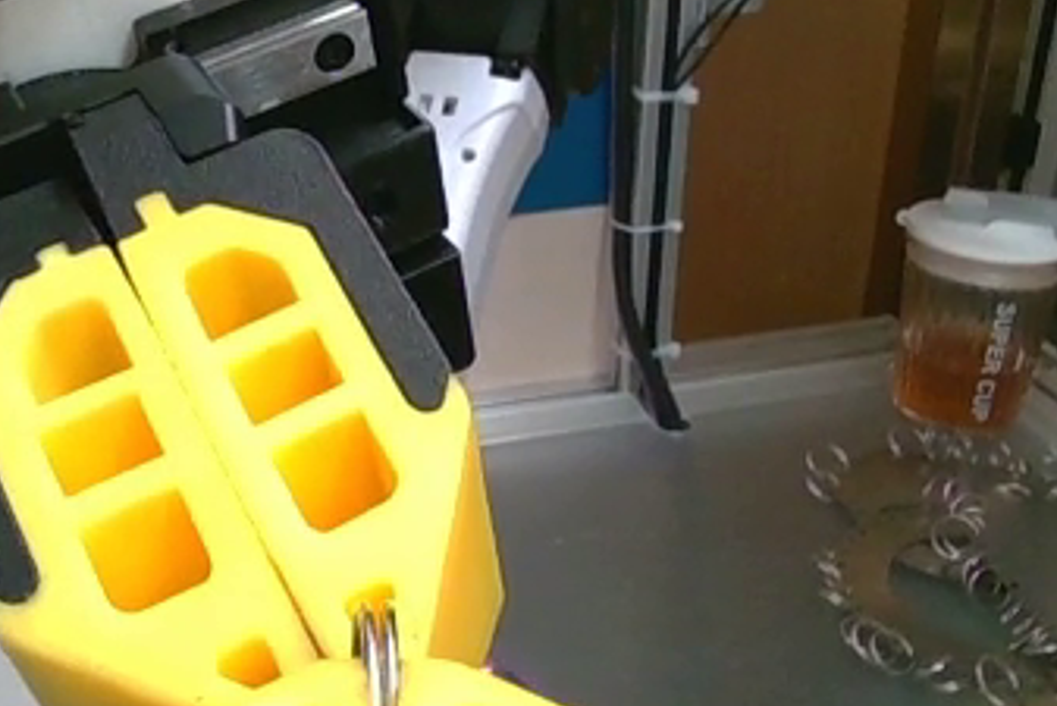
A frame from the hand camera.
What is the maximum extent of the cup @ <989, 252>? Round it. 14 centimetres
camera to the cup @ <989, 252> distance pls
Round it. 70 centimetres
